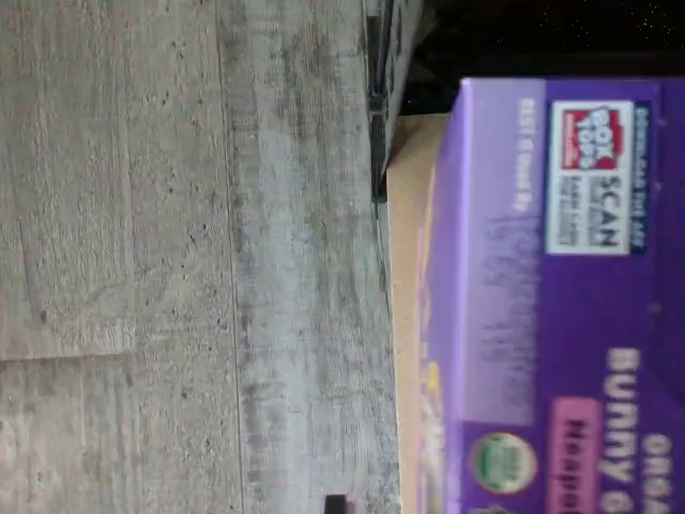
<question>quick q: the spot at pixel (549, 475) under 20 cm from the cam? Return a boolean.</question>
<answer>true</answer>
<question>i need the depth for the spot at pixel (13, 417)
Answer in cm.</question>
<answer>37.4 cm</answer>
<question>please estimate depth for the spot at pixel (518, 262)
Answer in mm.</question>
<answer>106 mm</answer>
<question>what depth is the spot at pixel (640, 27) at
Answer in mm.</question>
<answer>246 mm</answer>
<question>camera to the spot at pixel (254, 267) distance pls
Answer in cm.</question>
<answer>37.8 cm</answer>
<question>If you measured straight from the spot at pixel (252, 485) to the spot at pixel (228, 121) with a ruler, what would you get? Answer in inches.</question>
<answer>8.3 in</answer>
